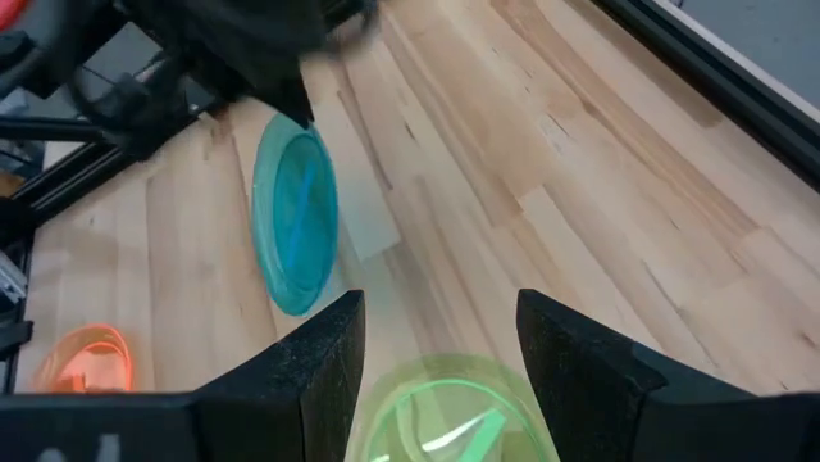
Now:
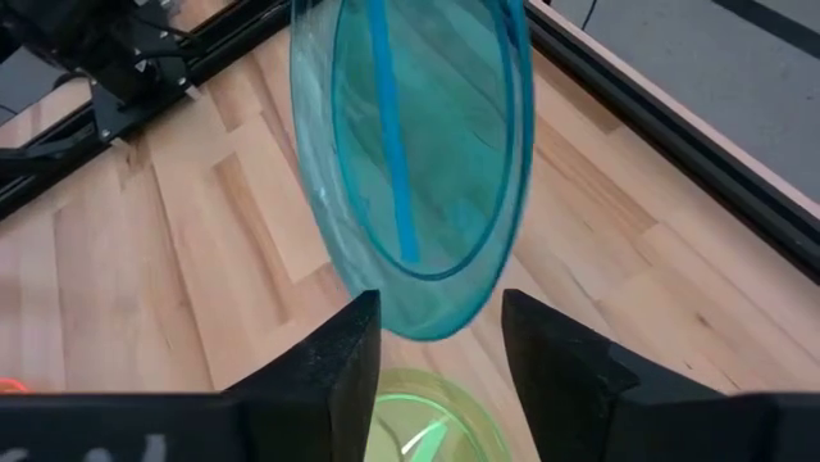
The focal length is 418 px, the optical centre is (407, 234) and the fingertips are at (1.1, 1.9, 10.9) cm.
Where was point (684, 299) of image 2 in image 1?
[787, 316]
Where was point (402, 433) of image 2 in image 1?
[455, 420]
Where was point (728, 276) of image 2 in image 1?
out of view
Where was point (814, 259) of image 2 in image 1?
out of view
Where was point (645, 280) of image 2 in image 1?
[739, 290]
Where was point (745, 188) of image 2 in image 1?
out of view
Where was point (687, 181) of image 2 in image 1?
[800, 183]
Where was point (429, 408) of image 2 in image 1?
[486, 395]
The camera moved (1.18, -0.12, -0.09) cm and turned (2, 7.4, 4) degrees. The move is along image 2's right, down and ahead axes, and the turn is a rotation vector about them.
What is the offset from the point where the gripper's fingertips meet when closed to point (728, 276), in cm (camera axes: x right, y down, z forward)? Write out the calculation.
Match in image 1: out of view, so can't triangulate
Depth by eye ≈ 26.2 cm
Right of the camera ≈ 20.4 cm
Down from the camera ≈ 2.7 cm
From the fingertips = (right, down, depth) - fingertips = (20.4, 2.7, 26.2) - (1.1, 1.9, 10.9) = (19.3, 0.8, 15.3) cm
Is that point where the fingertips would close? no
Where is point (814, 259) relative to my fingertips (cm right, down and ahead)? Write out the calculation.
Match in image 1: out of view, so can't triangulate
Depth by eye ≈ 24.2 cm
Right of the camera ≈ 23.8 cm
Down from the camera ≈ 1.5 cm
From the fingertips = (right, down, depth) - fingertips = (23.8, 1.5, 24.2) - (1.1, 1.9, 10.9) = (22.7, -0.4, 13.3) cm
Is that point where the fingertips would close? no
